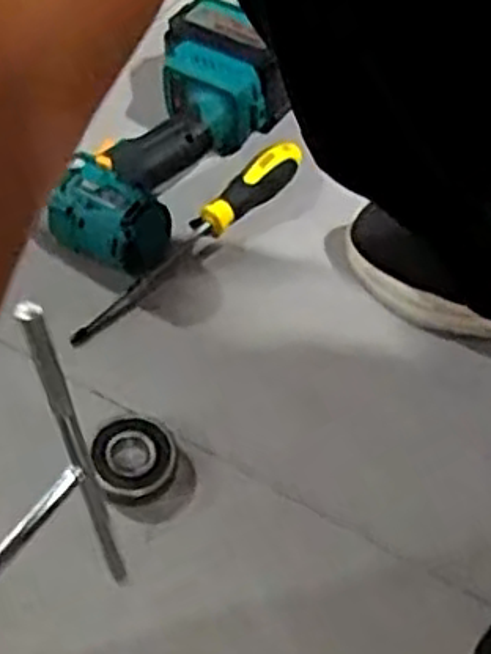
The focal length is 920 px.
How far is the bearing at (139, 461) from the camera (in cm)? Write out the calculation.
Edges: (134, 416), (134, 505)
Real span across the line of sight ≈ 5.9 cm
Span in pixels = 505 − 416 = 89 px
Distance from the camera = focal length × real span / span in pixels = 920 × 5.9 / 89 = 61.0 cm
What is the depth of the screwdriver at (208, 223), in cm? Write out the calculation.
Edges: (84, 343), (293, 141)
Real span across the line of sight ≈ 22.6 cm
Span in pixels = √((293 − 84)² + (343 − 141)²) = 291 px
Distance from the camera = focal length × real span / span in pixels = 920 × 22.6 / 291 = 71.5 cm
